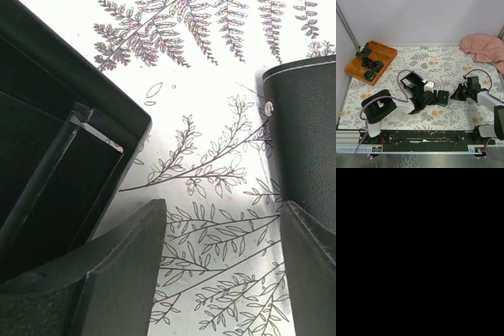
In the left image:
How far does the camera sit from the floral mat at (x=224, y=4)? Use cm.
16.8 cm.

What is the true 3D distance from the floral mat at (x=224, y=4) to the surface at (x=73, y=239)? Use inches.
4.8 in.

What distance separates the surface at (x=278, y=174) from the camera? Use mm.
152 mm.

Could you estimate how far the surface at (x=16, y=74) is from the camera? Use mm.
116 mm.

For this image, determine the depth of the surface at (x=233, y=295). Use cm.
15.2 cm.

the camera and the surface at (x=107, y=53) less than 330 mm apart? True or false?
True.

